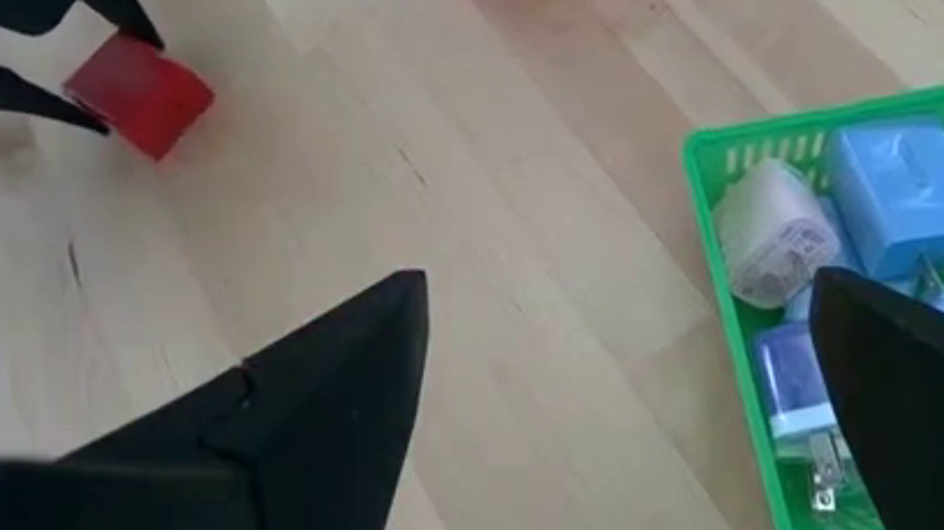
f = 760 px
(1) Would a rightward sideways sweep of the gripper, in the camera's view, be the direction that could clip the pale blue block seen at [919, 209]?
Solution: yes
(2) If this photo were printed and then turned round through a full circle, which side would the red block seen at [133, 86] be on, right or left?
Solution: left
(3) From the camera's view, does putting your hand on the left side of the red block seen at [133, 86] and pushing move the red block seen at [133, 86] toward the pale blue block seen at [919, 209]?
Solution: yes
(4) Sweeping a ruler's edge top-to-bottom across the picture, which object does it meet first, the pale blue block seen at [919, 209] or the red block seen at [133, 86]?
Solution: the red block
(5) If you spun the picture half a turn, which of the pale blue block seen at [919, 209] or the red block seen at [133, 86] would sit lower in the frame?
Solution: the red block
